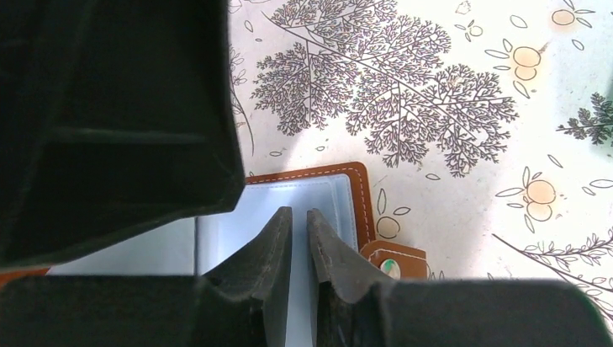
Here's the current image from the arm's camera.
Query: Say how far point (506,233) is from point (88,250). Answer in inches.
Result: 5.6 inches.
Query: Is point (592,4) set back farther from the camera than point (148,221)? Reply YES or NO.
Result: YES.
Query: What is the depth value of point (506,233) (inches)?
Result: 5.6 inches.
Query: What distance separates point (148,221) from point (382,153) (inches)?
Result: 4.2 inches.
